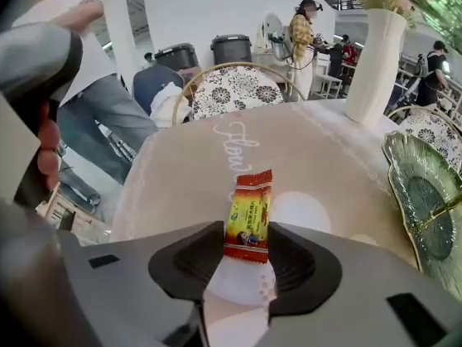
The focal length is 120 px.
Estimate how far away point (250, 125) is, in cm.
22.1
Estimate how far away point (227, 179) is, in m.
0.146
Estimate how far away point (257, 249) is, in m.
0.089
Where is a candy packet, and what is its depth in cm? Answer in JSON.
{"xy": [250, 217], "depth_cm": 10.5}
